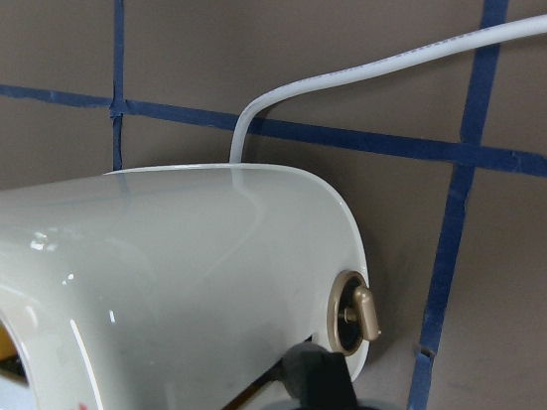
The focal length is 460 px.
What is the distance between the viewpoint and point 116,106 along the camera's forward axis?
339 millimetres

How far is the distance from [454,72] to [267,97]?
101mm

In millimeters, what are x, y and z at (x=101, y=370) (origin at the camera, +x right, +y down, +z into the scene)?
(-46, 44, 123)

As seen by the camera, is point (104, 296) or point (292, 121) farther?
point (292, 121)

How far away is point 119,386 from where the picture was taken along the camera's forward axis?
12.3cm

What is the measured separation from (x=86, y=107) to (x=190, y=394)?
0.28 metres

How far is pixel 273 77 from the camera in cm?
26.4

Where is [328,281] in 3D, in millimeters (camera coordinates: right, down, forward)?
(24, 33, 200)

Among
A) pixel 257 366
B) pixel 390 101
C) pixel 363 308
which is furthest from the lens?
pixel 390 101

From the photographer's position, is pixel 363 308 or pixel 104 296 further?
pixel 363 308

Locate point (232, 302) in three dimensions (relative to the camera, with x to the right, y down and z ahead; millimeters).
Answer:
(-14, 33, 156)

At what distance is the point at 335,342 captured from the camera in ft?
0.65

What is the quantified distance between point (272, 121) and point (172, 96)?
0.266 feet

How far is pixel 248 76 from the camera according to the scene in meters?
0.27

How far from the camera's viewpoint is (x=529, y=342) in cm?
21.2

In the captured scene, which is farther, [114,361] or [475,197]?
[475,197]

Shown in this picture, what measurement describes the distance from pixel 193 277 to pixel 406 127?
0.14 m

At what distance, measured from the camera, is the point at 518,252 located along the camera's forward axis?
0.21 meters

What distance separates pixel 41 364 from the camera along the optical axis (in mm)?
135

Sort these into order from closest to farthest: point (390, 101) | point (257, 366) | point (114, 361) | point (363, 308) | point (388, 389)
point (114, 361), point (257, 366), point (363, 308), point (390, 101), point (388, 389)

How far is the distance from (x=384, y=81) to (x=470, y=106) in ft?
0.14

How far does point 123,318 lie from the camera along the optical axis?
0.430 feet

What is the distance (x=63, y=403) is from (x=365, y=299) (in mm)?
124
